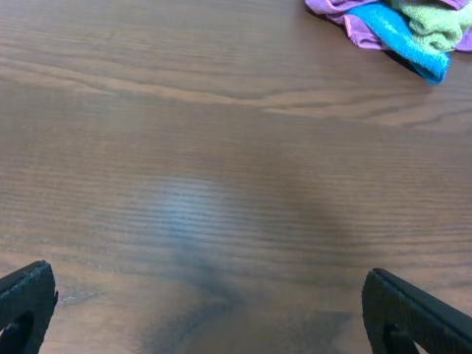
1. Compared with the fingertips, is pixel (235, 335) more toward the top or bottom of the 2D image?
Pixel (235, 335) is nearer the bottom of the 2D image than the fingertips.
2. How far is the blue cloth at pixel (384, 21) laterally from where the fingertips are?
20.8 cm right, approximately.
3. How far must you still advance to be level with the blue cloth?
Close to 34.5 cm.
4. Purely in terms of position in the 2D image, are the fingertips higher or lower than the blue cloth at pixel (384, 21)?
The fingertips are lower in the 2D image.
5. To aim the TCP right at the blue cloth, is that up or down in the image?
Shift up.
